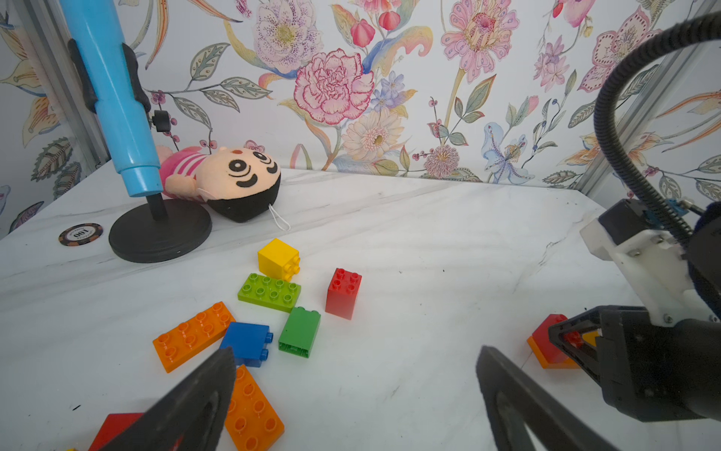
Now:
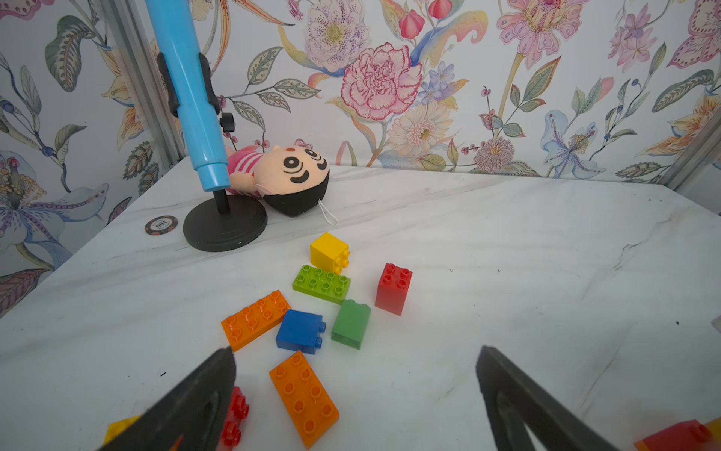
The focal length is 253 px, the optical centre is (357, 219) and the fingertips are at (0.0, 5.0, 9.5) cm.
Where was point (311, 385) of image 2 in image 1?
[255, 400]
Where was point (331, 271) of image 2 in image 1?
[280, 278]
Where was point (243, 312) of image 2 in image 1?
[179, 328]
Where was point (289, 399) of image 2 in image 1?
[229, 418]
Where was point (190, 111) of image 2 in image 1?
[112, 107]
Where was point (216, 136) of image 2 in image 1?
[144, 136]
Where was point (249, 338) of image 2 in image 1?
[185, 356]
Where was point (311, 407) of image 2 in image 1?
[253, 424]
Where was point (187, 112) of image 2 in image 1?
[108, 109]
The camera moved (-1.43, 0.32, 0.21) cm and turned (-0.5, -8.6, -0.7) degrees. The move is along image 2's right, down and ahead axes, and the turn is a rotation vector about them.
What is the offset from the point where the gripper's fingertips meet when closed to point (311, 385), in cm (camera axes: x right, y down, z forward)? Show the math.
In image 1: (255, 400)
Lens distortion: small
With the camera's turn undone = (255, 400) rotated by (0.5, 8.6, 0.7) degrees = (295, 387)
Parallax in x = 295 - 311 = -16 px
Pixels from centre = 295 - 357 = -62 px
Depth = (focal length * move right - pixels from centre * move ahead) / parallax = (253 * (-1.43) - (-62) * 0.21) / (-16) = (-361.79 - (-13.02)) / (-16) = -348.77 / (-16) = 21.8 cm
Right of the camera ~ -3.9 cm
Down from the camera ~ 13.3 cm
Offset = (right, down, depth) - fingertips = (-3.9, 13.3, 21.8) - (0.0, 5.0, 9.5) = (-3.9, 8.3, 12.3) cm
If I closed now, would that point be between the fingertips? no
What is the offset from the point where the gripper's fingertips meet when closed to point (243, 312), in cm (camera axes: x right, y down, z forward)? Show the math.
In image 1: (179, 328)
Lens distortion: small
With the camera's turn undone = (179, 328) rotated by (0.5, 8.6, 0.7) degrees = (230, 314)
Parallax in x = 230 - 243 = -13 px
Pixels from centre = 230 - 357 = -127 px
Depth = (focal length * move right - pixels from centre * move ahead) / parallax = (253 * (-1.43) - (-127) * 0.21) / (-13) = (-361.79 - (-26.67)) / (-13) = -335.12 / (-13) = 25.8 cm
Right of the camera ~ -11.6 cm
Down from the camera ~ 8.9 cm
Offset = (right, down, depth) - fingertips = (-11.6, 8.9, 25.8) - (0.0, 5.0, 9.5) = (-11.6, 3.9, 16.3) cm
If I closed now, would that point be between the fingertips? no
